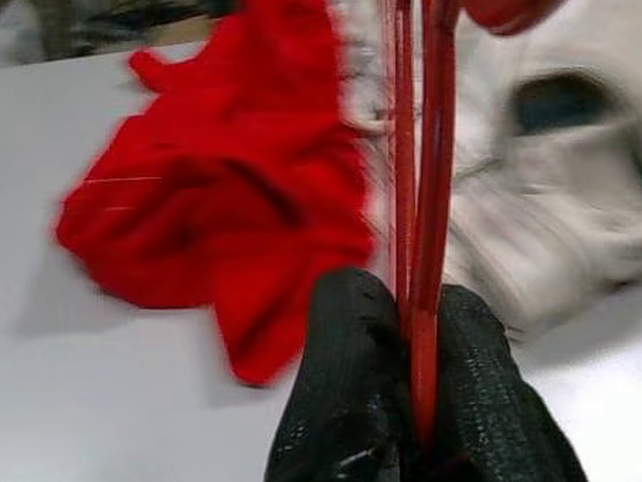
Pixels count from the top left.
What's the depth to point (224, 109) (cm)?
Estimated at 40.5 cm.
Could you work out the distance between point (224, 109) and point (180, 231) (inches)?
I'd say 5.6 in.
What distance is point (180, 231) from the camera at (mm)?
Looks like 292 mm.
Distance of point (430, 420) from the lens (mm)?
Its depth is about 64 mm.
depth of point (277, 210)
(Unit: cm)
Looks like 28.1 cm.
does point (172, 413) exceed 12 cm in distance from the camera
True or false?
true
